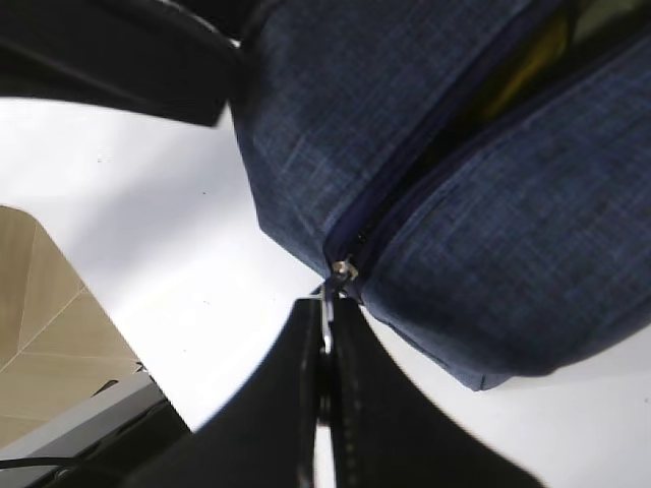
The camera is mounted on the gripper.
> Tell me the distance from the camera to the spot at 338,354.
Looks like 9 cm.
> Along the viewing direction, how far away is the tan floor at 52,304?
It's 132 cm away.
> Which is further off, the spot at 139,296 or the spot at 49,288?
I'd go with the spot at 49,288.
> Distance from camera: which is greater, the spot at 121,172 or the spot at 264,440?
The spot at 121,172, it's more distant.
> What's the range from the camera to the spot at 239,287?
Looks like 30 cm.
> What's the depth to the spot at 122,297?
It's about 32 cm away.
